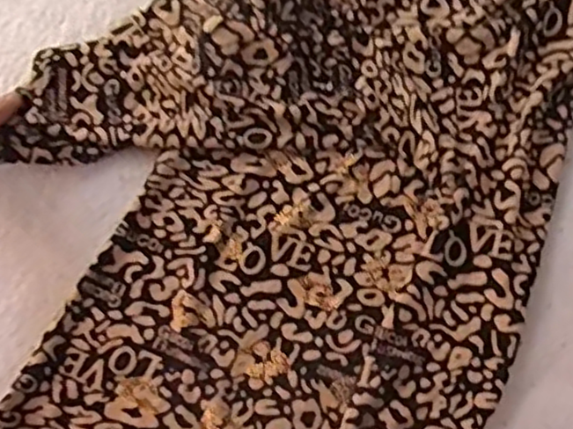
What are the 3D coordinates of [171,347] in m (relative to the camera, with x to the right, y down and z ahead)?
(-0.091, 0.107, 0.542)

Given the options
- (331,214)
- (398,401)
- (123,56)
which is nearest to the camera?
(398,401)

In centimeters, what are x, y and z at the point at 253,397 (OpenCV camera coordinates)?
(-2.6, 14.4, 52.6)

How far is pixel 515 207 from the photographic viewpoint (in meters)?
0.54

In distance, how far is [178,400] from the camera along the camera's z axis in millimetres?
528

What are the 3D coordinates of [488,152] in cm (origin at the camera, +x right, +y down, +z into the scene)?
(16.7, -5.1, 56.3)

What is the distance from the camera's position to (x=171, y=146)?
1.929ft

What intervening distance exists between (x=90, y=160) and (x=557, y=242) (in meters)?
0.40

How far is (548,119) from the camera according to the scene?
0.57 m

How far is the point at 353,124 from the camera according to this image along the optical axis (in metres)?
0.58

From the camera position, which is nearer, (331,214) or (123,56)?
(331,214)

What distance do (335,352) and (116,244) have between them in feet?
0.66

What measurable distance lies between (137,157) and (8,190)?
0.380 feet

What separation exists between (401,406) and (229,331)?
14.7cm

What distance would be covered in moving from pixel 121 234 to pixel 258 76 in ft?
0.59

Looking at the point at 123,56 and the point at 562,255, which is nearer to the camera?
the point at 562,255

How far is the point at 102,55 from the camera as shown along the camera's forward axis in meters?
0.62

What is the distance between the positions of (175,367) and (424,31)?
358 millimetres

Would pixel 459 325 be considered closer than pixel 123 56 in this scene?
Yes

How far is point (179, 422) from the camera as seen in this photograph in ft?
1.72

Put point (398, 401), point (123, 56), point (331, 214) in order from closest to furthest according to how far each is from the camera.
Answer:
point (398, 401)
point (331, 214)
point (123, 56)

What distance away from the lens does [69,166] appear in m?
0.60

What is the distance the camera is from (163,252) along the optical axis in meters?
0.57
